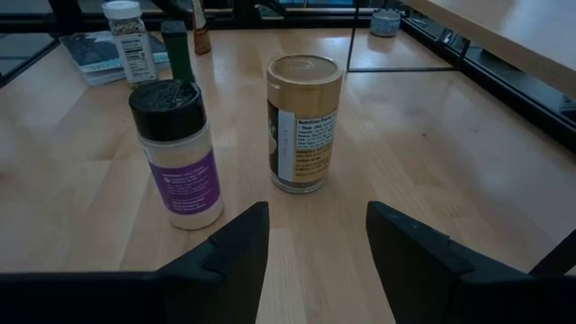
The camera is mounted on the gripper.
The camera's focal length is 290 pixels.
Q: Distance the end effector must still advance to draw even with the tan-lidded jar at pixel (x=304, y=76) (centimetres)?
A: 13.7 cm
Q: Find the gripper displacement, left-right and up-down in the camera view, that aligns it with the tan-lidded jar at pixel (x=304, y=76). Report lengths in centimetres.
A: 0.0 cm left, 3.9 cm up
